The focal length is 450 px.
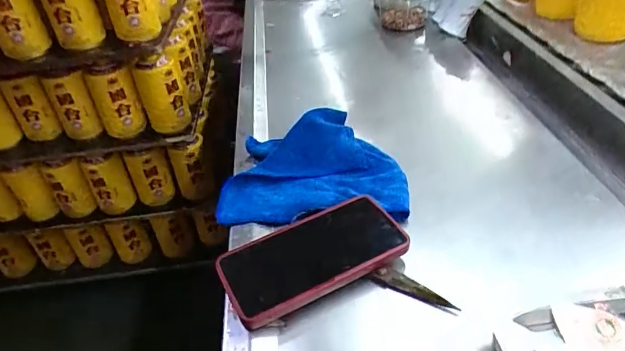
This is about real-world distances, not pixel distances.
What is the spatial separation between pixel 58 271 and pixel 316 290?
3.636ft

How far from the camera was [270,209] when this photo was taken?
0.49 m

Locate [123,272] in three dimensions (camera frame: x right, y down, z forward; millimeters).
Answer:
(-518, 266, 1244)

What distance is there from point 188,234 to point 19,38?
0.59 m

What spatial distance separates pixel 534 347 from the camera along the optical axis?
1.112ft

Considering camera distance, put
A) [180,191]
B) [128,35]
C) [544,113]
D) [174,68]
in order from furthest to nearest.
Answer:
[180,191] > [174,68] > [128,35] > [544,113]

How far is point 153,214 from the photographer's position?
1.12 meters

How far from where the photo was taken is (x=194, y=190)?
108.4 cm

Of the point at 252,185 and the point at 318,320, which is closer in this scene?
the point at 318,320

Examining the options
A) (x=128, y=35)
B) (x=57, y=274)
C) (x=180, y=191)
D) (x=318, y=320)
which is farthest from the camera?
(x=57, y=274)

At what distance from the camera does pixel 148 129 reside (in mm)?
981

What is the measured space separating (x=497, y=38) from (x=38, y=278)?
1.29 metres

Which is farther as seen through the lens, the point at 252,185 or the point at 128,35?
the point at 128,35

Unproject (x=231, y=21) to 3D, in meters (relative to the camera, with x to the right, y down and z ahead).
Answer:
(-0.283, -0.540, 1.591)

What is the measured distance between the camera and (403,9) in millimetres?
991

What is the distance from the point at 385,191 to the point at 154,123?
2.112 ft

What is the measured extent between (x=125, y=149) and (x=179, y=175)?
134mm

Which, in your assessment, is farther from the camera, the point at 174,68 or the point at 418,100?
the point at 418,100

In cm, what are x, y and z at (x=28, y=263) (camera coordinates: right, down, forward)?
(-75.1, 23.2, 120.0)

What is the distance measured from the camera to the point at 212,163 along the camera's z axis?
1112 millimetres

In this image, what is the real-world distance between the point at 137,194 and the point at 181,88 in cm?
30.4

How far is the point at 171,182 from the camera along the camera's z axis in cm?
106.4

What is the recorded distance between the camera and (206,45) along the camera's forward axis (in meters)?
1.35
